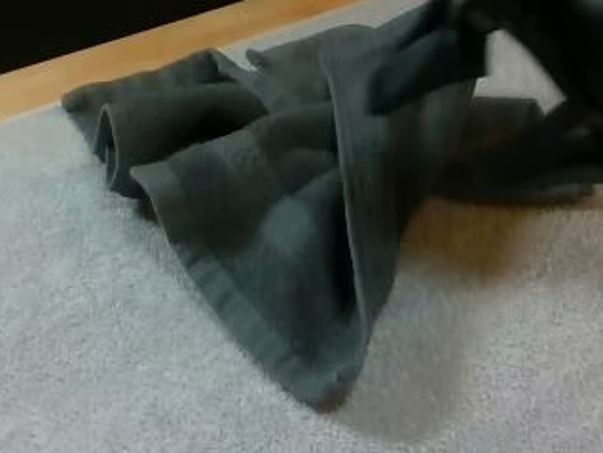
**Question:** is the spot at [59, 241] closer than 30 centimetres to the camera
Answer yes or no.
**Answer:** no

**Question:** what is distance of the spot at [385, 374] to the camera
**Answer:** The spot at [385, 374] has a depth from the camera of 50.7 centimetres.

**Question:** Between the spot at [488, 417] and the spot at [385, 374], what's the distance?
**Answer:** The distance of the spot at [488, 417] from the spot at [385, 374] is about 4.8 centimetres.

